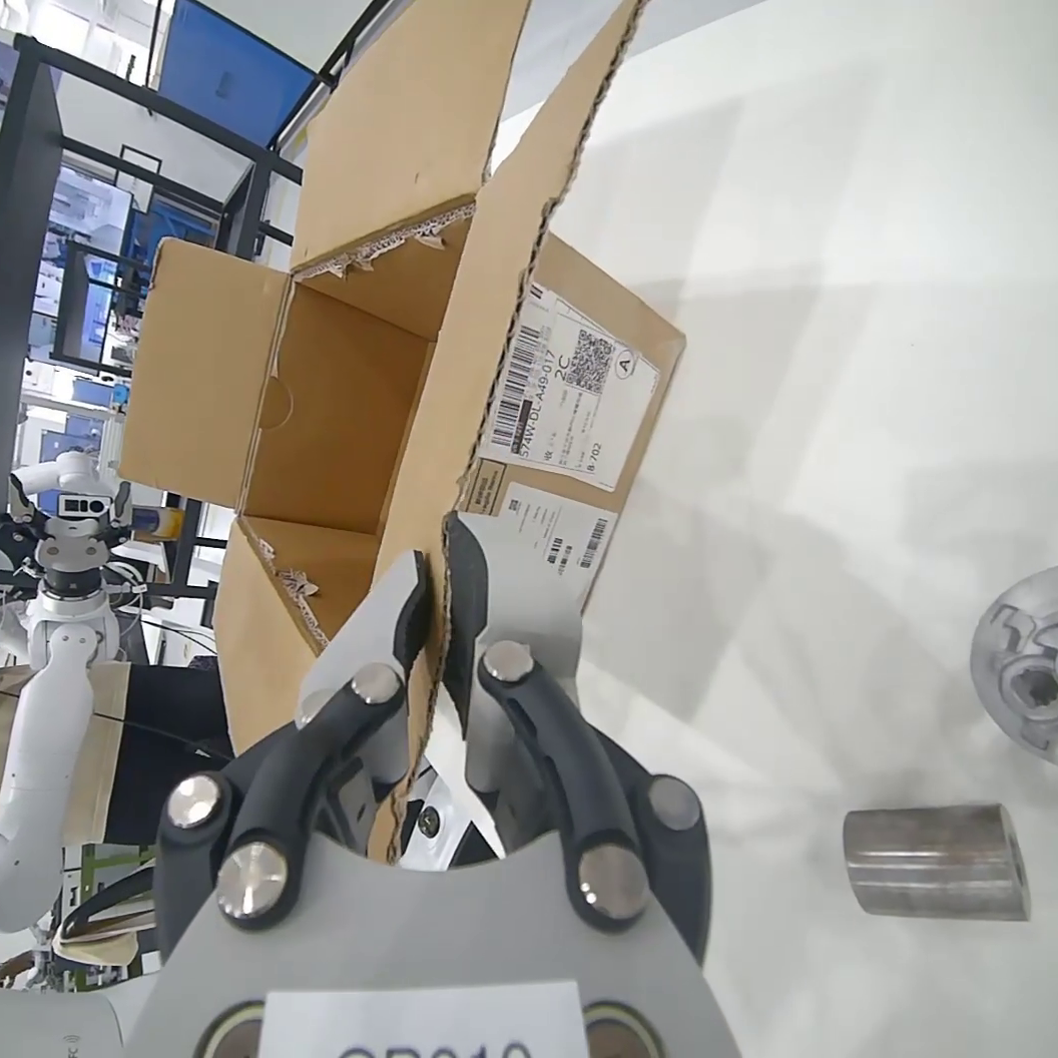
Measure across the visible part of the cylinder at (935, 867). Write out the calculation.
Physical size ~ 3.7 cm
Edge pixels: (933, 806), (938, 919)
Size in the image = sqrt((938 - 933)**2 + (919 - 806)**2) = 113 px
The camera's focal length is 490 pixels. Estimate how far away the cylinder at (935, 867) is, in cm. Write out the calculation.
Depth = focal length * physical size / size in the image = 490 * 3.7 / 113 = 16.0 cm
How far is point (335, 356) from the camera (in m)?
0.468
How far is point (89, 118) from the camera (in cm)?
282.9
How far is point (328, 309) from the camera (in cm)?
44.9
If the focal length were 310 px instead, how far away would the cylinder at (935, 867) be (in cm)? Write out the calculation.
Depth = focal length * physical size / size in the image = 310 * 3.7 / 113 = 10.2 cm
